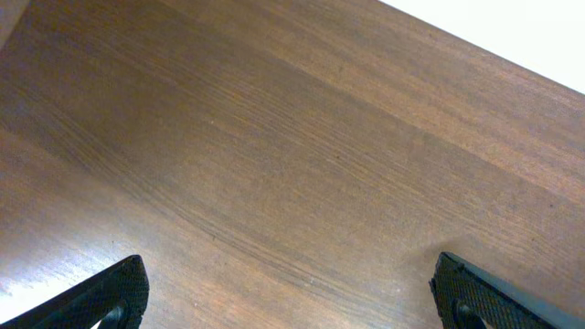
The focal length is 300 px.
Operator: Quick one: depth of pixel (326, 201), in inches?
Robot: Around 16.4 in
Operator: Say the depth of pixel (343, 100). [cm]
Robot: Around 43.1 cm
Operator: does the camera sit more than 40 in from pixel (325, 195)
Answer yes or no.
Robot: No
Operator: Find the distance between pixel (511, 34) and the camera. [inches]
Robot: Around 15.5 in
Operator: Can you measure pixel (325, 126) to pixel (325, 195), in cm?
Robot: Around 9.8 cm
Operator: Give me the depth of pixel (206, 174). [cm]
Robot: Around 42.7 cm
